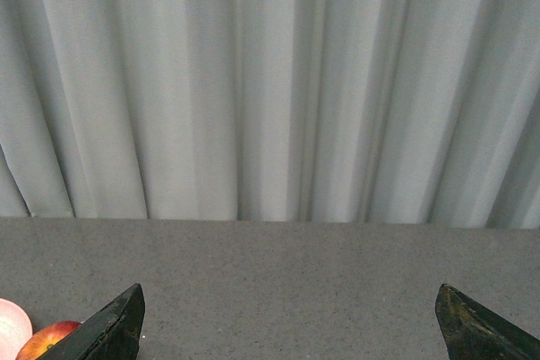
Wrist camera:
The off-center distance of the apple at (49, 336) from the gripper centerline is 19.8 centimeters to the left.
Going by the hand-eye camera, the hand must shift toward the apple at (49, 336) down.
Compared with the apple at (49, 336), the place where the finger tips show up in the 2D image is higher.
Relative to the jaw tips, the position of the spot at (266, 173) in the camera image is higher.
